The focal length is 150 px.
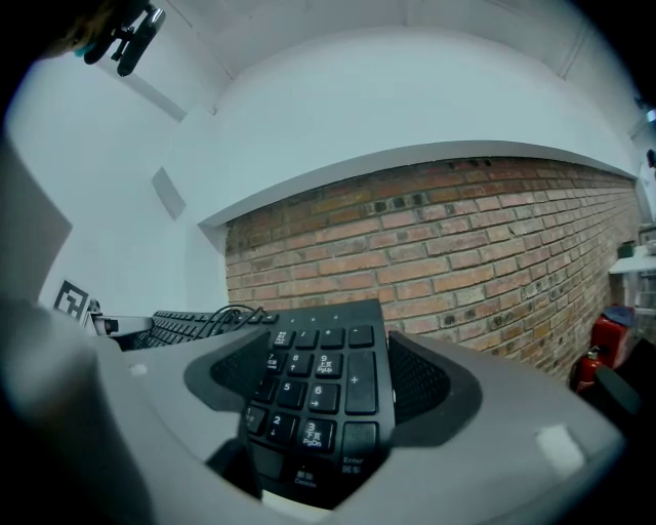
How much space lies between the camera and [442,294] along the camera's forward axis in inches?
16.16

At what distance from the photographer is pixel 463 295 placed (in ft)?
1.273

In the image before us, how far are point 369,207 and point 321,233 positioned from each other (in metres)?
0.189

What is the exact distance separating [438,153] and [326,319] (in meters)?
0.573

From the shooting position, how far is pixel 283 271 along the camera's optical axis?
0.571 meters

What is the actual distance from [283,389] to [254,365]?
21 mm

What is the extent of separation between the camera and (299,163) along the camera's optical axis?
427 millimetres

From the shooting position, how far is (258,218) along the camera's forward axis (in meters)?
0.636

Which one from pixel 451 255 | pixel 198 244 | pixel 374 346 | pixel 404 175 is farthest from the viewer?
pixel 198 244

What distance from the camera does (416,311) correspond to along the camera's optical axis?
0.426 m

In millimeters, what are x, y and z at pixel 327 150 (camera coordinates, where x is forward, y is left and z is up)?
(405, 4, 317)

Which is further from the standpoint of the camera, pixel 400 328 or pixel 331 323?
pixel 400 328

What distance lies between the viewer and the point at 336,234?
0.529 meters

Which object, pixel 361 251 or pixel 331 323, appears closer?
pixel 331 323

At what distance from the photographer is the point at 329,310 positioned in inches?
4.34

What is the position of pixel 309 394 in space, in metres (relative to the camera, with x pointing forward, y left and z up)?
(0.066, 0.010, -0.072)

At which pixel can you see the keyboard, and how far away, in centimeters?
(318,390), 6.7 centimeters
